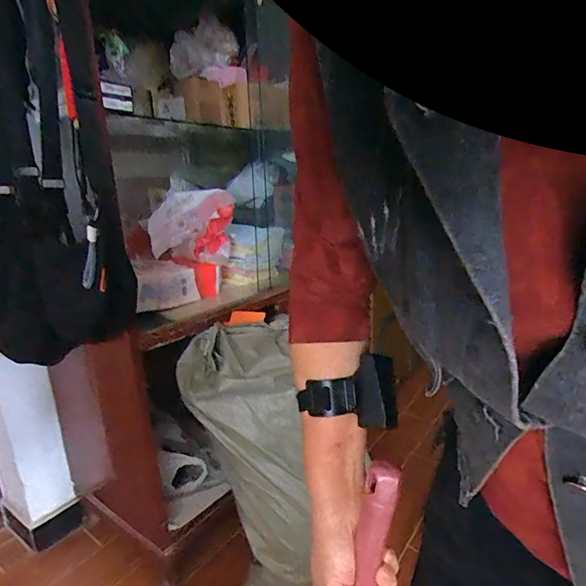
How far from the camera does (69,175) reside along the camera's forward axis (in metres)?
0.828

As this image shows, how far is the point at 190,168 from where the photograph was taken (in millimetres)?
1764

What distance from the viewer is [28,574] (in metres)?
1.206

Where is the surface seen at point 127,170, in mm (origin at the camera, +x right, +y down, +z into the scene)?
(-569, -423, 1424)

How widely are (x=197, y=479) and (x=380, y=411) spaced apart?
3.122 feet

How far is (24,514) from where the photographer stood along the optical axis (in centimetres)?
128.0

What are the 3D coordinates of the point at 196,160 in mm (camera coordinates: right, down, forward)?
(-418, -574, 1788)

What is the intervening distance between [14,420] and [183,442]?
0.485m

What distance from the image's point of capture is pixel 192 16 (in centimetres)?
124.2

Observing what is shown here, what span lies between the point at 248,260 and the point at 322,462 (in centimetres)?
97.6

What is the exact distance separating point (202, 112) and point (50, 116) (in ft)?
1.701

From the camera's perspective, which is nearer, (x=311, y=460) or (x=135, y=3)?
(x=311, y=460)

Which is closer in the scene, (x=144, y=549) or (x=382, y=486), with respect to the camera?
(x=382, y=486)

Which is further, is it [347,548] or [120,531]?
[120,531]

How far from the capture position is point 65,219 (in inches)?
33.10

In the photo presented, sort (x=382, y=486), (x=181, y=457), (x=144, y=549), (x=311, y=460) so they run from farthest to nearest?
(x=144, y=549)
(x=181, y=457)
(x=311, y=460)
(x=382, y=486)

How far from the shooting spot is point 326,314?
41.9cm

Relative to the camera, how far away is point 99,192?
2.409 ft

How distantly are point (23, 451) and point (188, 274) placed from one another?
76.2 centimetres

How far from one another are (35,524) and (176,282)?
2.930ft

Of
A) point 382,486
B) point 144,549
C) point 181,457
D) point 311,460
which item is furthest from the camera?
point 144,549

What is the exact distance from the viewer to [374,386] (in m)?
0.389

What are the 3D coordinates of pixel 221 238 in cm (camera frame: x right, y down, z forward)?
(-21.3, -16.4, 124.0)
